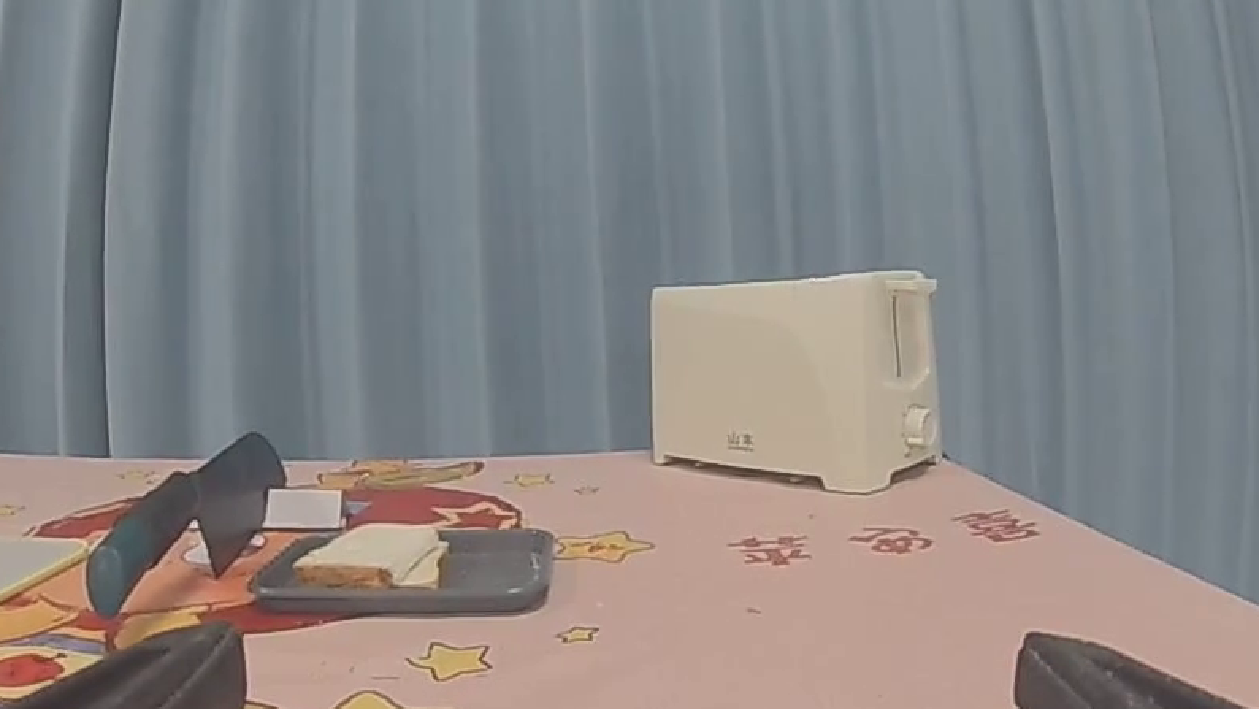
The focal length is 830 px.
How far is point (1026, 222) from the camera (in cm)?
133.4
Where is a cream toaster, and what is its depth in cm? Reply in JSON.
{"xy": [769, 378], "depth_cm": 63.1}
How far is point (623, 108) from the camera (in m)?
1.304
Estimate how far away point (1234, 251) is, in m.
1.346
